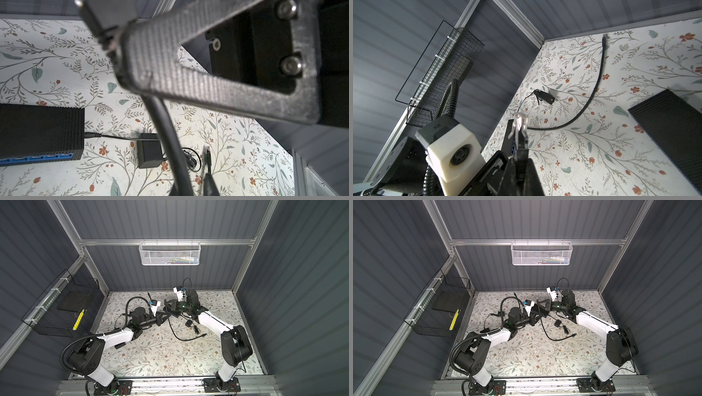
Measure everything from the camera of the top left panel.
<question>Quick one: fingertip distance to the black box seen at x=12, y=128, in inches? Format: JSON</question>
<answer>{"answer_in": 9.5}</answer>
